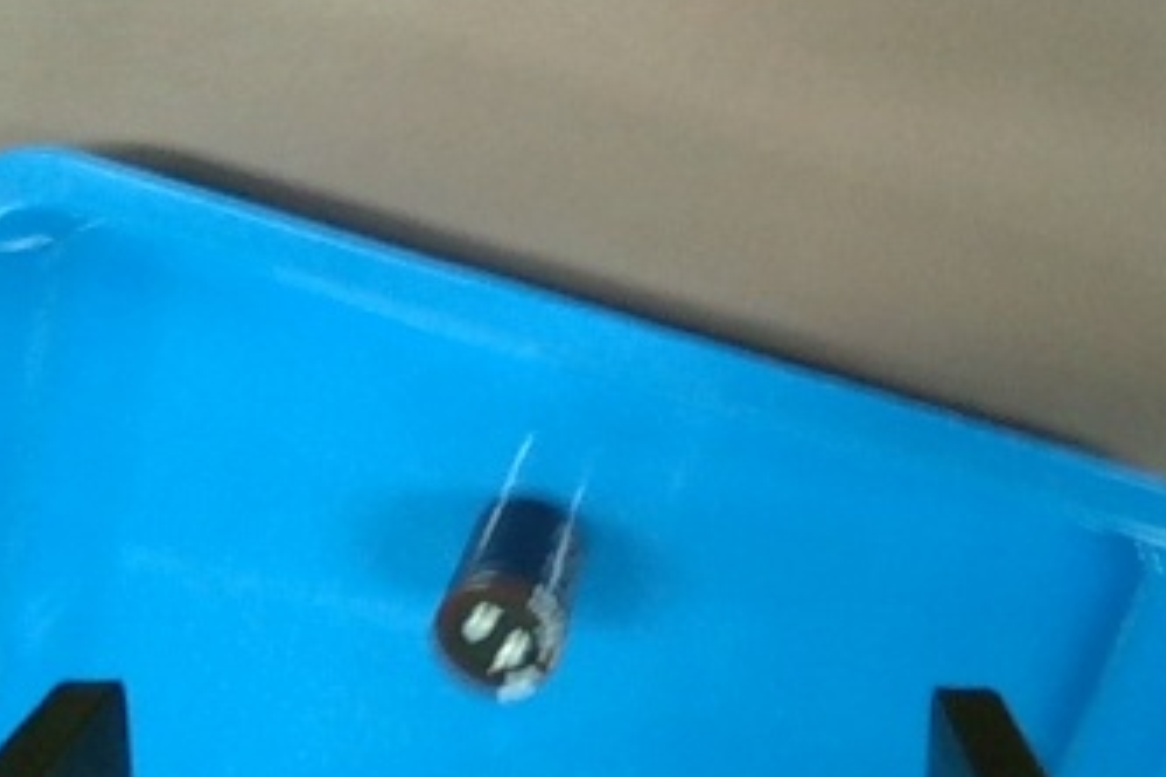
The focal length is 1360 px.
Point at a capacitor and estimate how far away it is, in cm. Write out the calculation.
Location: (519, 589)
Opposite edges: (457, 575), (570, 613)
Size in pixels = √((570 − 457)² + (613 − 575)²) = 119 px
Real size ≈ 2.7 cm
Depth = focal length × real size / size in pixels = 1360 × 2.7 / 119 = 30.9 cm
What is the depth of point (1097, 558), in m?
0.335
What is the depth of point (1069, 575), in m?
0.337
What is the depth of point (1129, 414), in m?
0.327
